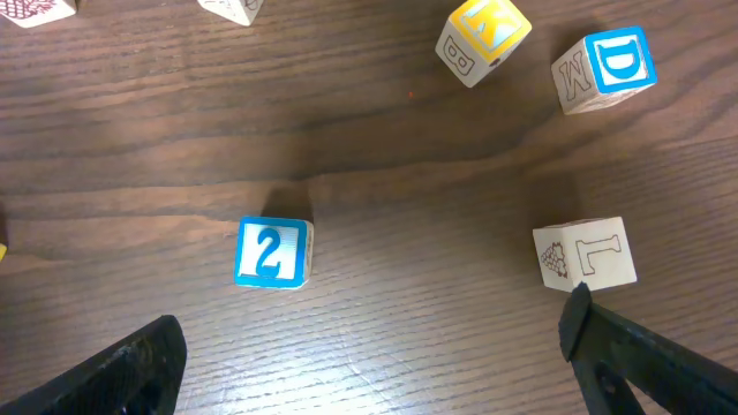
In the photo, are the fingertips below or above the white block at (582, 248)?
below
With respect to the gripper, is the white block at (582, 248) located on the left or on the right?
right
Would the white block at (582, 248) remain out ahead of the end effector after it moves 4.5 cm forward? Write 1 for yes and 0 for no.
1
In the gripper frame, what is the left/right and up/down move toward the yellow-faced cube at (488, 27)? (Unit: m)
right by 0.058, up by 0.075
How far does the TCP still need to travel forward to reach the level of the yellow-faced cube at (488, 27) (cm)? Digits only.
12.6
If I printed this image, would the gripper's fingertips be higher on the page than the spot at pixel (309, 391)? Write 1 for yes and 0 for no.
1
